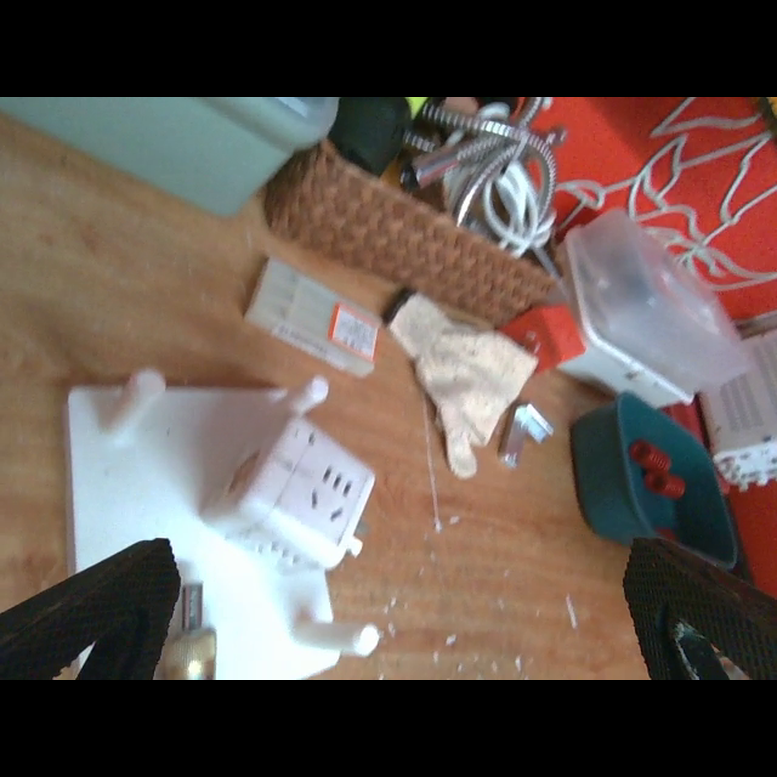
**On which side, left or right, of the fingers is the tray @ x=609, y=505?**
Right

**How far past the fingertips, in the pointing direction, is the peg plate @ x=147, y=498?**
10.9 cm

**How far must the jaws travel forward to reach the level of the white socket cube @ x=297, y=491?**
10.2 cm

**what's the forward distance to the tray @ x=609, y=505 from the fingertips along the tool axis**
30.1 cm

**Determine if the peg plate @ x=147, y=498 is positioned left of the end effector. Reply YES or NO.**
YES

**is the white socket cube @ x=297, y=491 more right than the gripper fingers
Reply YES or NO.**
NO

